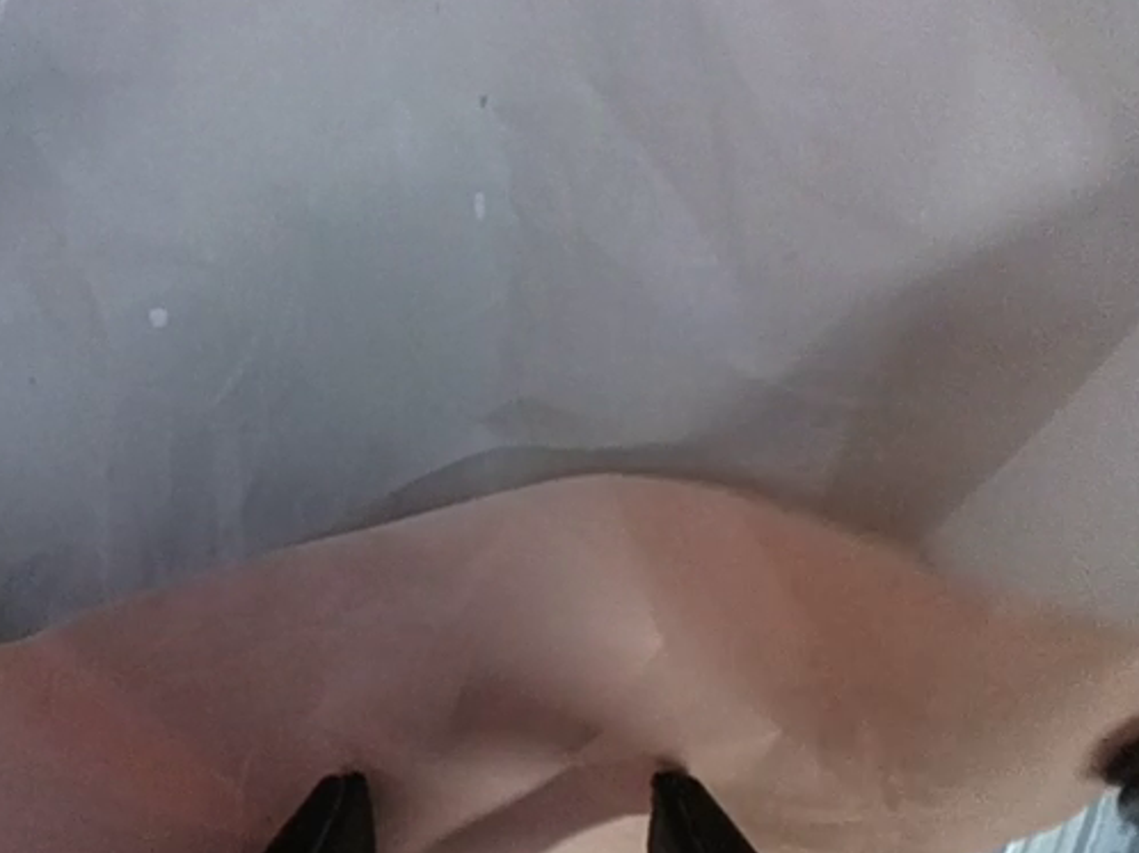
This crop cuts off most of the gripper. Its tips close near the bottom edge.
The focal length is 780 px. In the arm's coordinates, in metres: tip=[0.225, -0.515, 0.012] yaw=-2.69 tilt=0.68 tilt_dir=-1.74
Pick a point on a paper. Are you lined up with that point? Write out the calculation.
Paper: pixel (536, 680)
Where the gripper would land if it went straight down: (507, 811)
Error right in the image: about 0.004 m
Error up in the image: about 0.018 m
Image right, in the arm's axes = (cos(yaw), sin(yaw)) = (cos(-2.69), sin(-2.69)) = (-0.900, -0.436)
Image up, in the arm's axes = (-sin(yaw), cos(yaw)) = (0.436, -0.900)
Move = error right * image right + error up * image up = 0.004 * (-0.900, -0.436) + 0.018 * (0.436, -0.900) = (0.004, -0.018) m
Goal = tip + move = (0.225, -0.515) + (0.004, -0.018) = (0.229, -0.533) m
Length of the move = sqrt(0.004^2 + (-0.018)^2) = 0.018 m
Lined up (within 0.02 m)? 0.018 < 0.02, so yes
